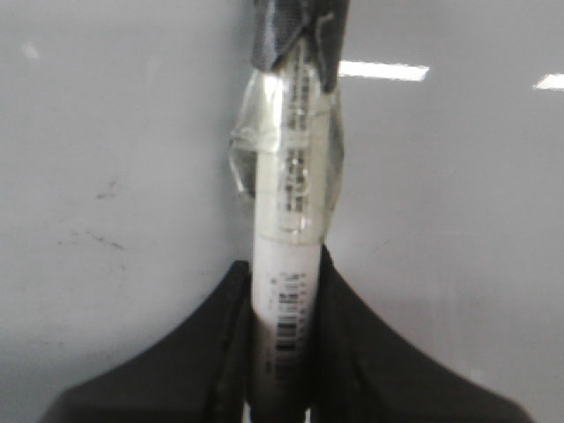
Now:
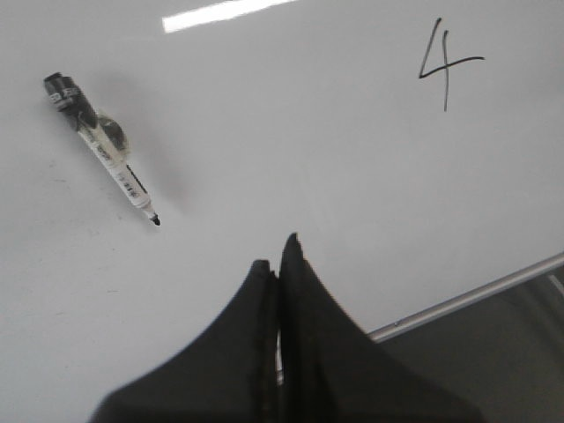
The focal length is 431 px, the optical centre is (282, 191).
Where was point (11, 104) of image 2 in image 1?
out of view
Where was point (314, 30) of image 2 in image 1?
out of view
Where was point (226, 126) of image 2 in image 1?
out of view
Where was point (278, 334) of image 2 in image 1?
on the gripper
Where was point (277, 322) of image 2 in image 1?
on the gripper
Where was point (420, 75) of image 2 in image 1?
out of view
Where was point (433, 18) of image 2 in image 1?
out of view
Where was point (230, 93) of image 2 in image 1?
out of view
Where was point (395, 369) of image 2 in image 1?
on the gripper
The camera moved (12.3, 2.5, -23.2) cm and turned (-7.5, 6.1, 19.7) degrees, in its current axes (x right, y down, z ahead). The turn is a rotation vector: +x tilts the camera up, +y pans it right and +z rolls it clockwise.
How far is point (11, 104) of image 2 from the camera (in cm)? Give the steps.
In image 1: out of view, so can't triangulate
Depth by eye ≈ 32.2 cm
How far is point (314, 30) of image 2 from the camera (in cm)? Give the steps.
In image 1: out of view, so can't triangulate
Depth by eye ≈ 37.0 cm
